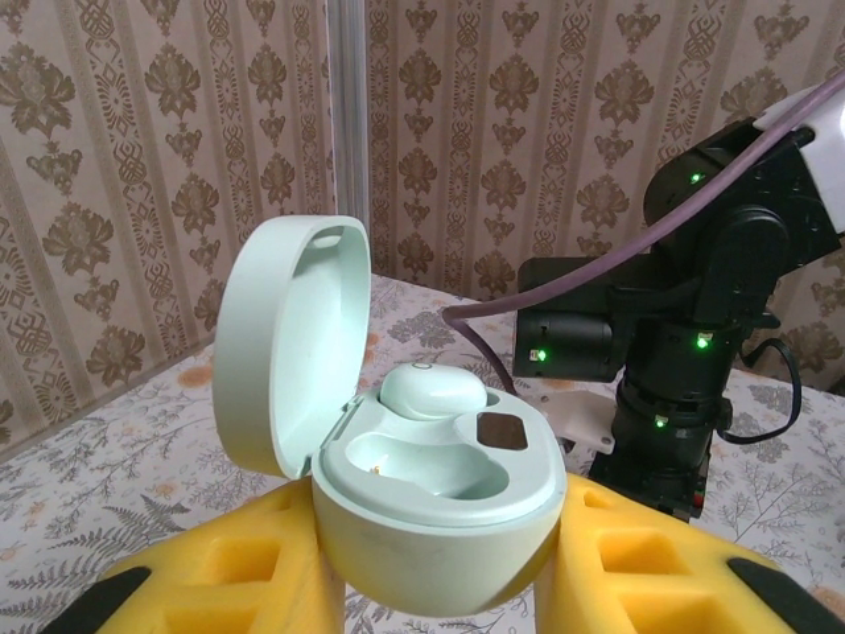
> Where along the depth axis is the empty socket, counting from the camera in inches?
~3.3 in.
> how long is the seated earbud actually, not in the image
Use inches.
~0.8 in.
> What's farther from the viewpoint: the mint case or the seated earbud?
The seated earbud.
